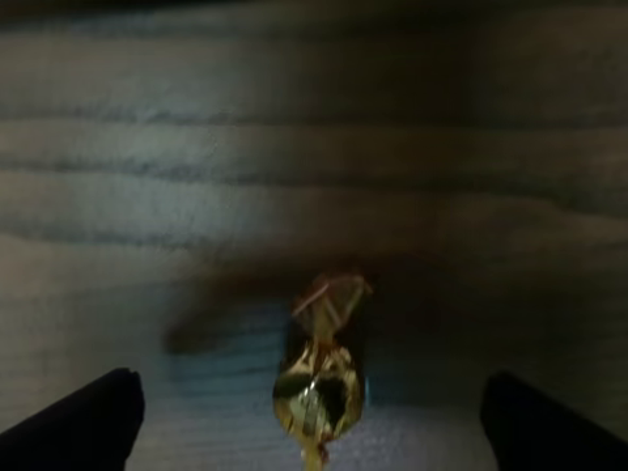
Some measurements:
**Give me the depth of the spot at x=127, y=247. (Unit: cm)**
10.7

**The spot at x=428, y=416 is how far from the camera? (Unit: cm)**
11.4

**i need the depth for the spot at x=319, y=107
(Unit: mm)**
98

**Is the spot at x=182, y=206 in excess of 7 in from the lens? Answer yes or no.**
no

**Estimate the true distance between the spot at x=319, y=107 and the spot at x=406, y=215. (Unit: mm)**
32

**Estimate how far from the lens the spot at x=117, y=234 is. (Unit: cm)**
10.6

